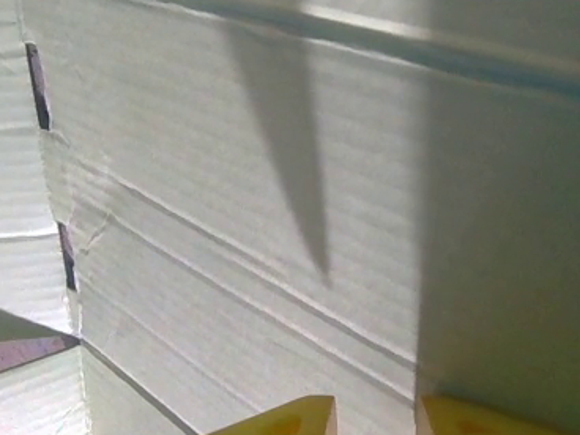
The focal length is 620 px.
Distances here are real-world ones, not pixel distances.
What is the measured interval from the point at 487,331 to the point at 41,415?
15.1cm

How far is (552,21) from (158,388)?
0.127 meters

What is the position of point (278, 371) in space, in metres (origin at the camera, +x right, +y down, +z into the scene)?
(-0.002, 0.028, 0.114)

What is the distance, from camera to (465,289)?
0.076 metres

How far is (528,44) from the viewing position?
0.060 m

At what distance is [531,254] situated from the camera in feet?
0.223

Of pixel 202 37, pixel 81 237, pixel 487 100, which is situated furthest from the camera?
pixel 81 237

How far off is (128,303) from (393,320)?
0.080 meters

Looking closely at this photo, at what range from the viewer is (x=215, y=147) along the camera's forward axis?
10.5 centimetres

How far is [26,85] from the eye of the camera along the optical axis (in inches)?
5.89

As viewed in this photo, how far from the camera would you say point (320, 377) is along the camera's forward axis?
10.5 cm

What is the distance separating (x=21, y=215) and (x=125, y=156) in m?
0.050

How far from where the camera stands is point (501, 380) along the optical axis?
7.7 centimetres

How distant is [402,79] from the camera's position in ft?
0.238

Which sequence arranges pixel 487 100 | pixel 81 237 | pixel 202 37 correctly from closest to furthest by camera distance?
pixel 487 100 < pixel 202 37 < pixel 81 237

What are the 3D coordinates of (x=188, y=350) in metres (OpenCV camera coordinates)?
(-0.021, 0.028, 0.136)

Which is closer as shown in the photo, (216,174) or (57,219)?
(216,174)

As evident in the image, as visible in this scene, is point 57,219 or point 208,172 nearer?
point 208,172

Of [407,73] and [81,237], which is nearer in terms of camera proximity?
[407,73]

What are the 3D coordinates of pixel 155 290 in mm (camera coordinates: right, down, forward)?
(-28, 16, 138)

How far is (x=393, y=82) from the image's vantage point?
7.4 centimetres

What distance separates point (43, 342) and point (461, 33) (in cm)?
16.6

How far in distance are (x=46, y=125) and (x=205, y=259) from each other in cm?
5.8
